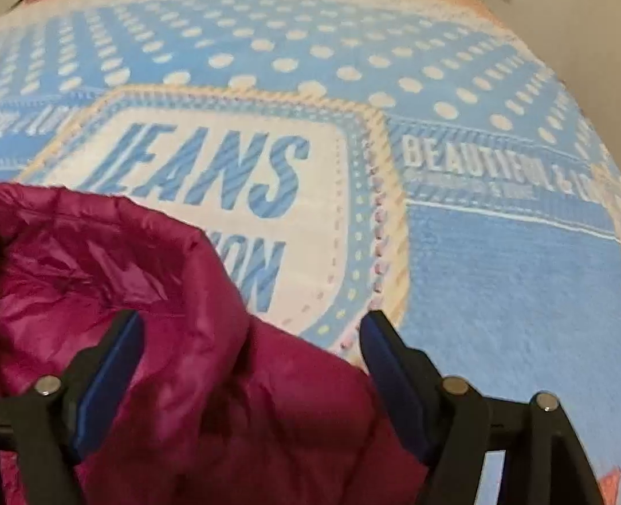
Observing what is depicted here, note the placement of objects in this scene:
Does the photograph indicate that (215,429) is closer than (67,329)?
Yes

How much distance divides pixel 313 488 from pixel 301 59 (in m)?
0.403

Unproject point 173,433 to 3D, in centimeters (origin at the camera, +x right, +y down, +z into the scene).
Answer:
(-4.7, 6.9, 11.1)

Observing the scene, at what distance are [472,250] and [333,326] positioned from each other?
119mm

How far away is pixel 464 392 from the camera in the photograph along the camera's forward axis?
7.5cm

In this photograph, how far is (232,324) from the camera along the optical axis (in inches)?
5.36

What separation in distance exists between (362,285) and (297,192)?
83 mm

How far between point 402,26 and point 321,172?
0.406 meters

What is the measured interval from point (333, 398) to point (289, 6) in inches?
23.19

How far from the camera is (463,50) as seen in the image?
460 millimetres

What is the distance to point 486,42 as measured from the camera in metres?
0.512

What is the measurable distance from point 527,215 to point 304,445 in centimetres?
25.6

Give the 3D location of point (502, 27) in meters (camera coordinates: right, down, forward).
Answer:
(0.510, -0.530, 0.648)

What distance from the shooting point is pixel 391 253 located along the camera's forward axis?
0.228m

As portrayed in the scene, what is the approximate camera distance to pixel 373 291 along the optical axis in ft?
0.696

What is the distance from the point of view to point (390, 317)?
204mm

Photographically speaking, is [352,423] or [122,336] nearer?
[122,336]

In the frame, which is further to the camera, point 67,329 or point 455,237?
point 455,237

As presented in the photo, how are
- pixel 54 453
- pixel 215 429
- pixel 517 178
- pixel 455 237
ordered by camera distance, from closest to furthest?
pixel 54 453 < pixel 215 429 < pixel 455 237 < pixel 517 178

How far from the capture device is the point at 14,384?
133 mm

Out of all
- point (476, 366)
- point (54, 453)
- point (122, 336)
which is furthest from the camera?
point (476, 366)

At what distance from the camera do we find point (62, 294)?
16.8cm

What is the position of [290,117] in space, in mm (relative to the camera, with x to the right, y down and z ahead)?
(-15, -122, 301)
